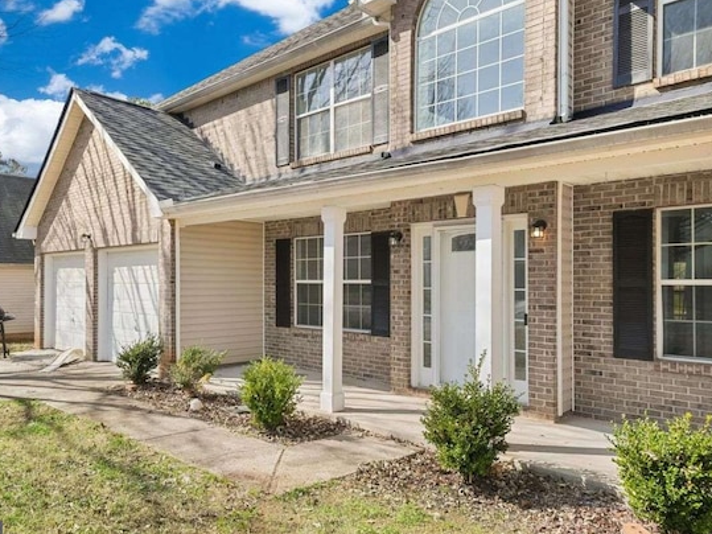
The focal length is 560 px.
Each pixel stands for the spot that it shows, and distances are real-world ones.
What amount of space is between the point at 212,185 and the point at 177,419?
5.21m

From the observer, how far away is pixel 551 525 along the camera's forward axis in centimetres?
413

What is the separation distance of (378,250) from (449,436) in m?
4.56

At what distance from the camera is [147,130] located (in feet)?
40.3

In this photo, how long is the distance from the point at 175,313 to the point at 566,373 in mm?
6759

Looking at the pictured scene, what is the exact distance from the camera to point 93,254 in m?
12.5

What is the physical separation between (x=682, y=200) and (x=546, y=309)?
6.03 ft

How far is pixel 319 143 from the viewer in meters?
10.4

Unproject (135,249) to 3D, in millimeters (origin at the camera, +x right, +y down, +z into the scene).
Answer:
(-4638, -374, 11579)

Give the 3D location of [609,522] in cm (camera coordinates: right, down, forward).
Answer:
(186, 188, 415)

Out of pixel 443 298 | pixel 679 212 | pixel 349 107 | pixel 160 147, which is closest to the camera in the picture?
pixel 679 212

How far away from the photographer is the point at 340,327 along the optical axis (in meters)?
7.29

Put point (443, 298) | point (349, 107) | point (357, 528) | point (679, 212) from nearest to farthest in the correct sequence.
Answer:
point (357, 528)
point (679, 212)
point (443, 298)
point (349, 107)

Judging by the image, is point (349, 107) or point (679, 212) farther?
point (349, 107)

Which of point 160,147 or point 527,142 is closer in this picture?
point 527,142

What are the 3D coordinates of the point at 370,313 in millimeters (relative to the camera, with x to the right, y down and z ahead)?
(242, 795, 9449)

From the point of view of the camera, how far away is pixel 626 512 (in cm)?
429

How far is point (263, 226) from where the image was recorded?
37.5ft

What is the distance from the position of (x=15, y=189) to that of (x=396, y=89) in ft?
62.8

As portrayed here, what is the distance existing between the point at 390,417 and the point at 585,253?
309 centimetres

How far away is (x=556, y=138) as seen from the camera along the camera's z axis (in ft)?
16.9

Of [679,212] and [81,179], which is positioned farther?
[81,179]

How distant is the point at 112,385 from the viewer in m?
9.56
